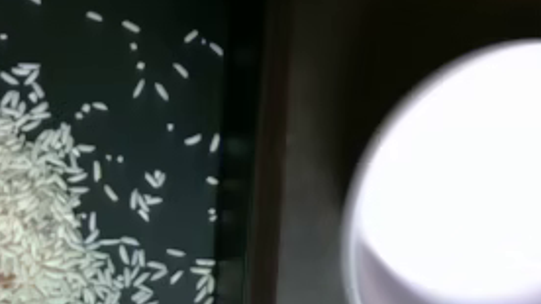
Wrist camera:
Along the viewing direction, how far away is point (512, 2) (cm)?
The estimated depth of point (512, 2) from the camera is 22.9 centimeters.
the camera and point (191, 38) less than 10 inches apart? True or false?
true
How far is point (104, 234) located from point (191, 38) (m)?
Measured point to point, point (104, 234) and point (191, 38) are 0.073 meters apart.
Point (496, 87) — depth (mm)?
Looking through the camera, point (496, 87) is about 210 millimeters away.
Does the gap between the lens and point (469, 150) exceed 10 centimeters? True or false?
true
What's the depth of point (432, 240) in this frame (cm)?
The camera sees point (432, 240) at a depth of 22.7 centimeters.
